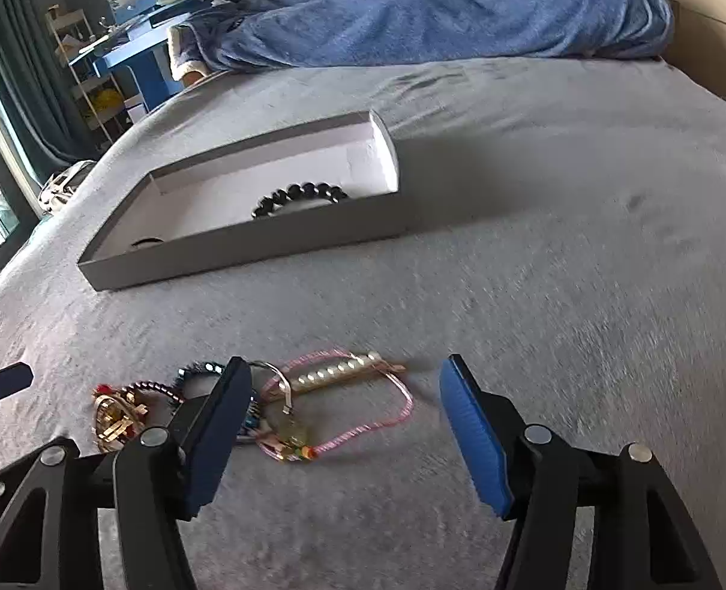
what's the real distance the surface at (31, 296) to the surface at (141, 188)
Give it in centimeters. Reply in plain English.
Just about 19.9 cm.
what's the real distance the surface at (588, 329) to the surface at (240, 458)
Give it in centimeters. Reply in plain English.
Just about 19.8 cm.
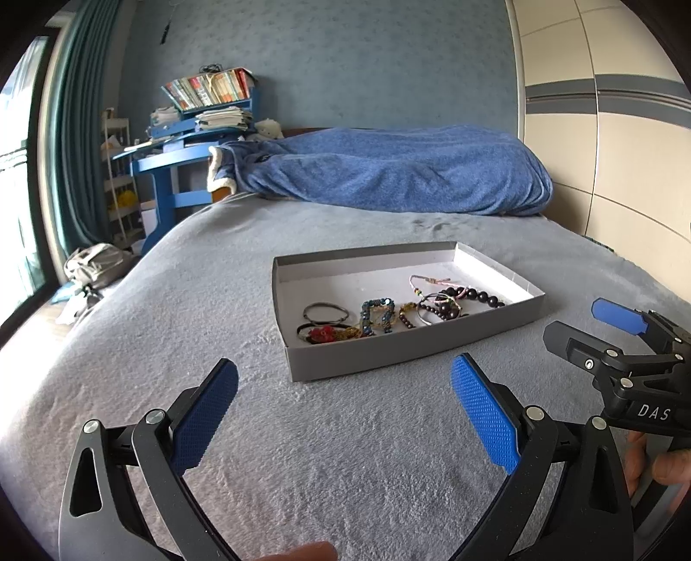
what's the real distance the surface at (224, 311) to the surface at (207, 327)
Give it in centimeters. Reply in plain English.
Just about 3.5 cm.
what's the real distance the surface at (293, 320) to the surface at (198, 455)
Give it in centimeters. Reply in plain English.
Just about 20.3 cm.
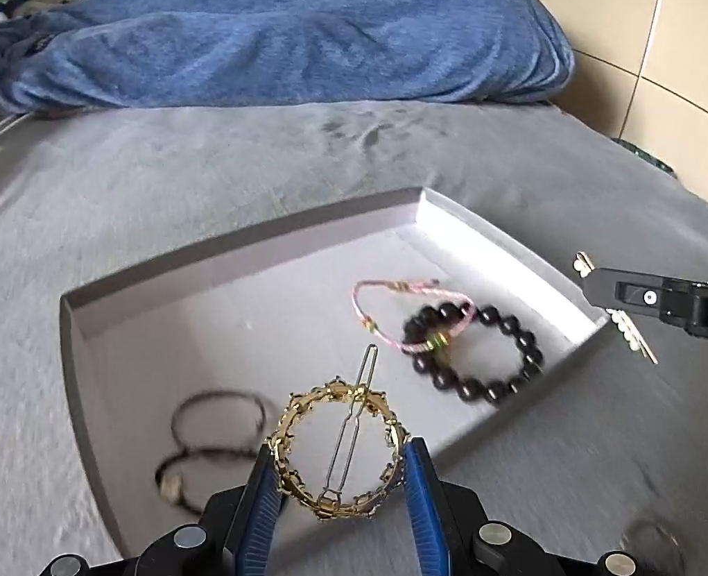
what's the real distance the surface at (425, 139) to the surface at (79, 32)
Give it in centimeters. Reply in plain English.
Just about 72.3 cm.
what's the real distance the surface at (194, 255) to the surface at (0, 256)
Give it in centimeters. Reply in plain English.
Just about 22.3 cm.
